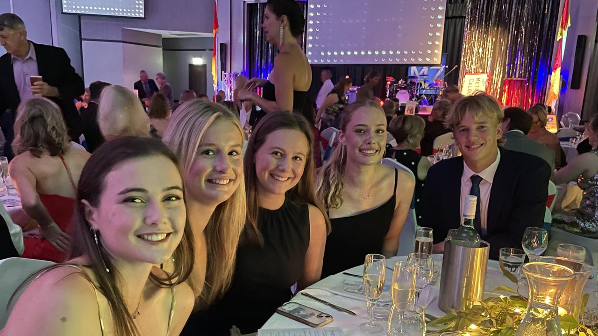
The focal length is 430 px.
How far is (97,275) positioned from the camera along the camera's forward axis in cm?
112

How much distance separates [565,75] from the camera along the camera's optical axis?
404 inches

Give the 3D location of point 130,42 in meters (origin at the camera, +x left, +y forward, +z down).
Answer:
(4.80, 12.21, -3.59)

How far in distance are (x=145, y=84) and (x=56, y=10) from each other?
2.89 meters

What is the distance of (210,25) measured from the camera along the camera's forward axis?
496 inches

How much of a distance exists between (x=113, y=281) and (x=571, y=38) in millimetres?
11871

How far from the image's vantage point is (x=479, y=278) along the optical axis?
1.40 m

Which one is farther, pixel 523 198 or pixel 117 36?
pixel 117 36

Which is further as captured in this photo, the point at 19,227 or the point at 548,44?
the point at 548,44

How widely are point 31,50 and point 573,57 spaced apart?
1075cm

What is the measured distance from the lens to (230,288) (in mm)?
1819

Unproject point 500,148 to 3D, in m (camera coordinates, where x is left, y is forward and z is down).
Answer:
(-1.15, 2.44, -0.11)

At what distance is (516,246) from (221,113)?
5.26ft

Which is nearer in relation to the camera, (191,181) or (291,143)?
(191,181)

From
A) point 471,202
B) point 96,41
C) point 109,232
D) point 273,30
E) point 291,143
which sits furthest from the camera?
point 96,41

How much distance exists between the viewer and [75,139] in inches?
174

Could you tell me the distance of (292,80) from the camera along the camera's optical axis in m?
2.82

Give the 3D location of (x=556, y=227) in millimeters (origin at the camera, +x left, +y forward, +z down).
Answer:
(-1818, 3025, 417)

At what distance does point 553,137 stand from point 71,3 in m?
11.3

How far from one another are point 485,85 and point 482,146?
304 inches

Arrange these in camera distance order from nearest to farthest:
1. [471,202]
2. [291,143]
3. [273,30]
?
[471,202] → [291,143] → [273,30]

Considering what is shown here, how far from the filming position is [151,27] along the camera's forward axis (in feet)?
40.0

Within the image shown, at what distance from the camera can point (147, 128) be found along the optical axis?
3.22 meters
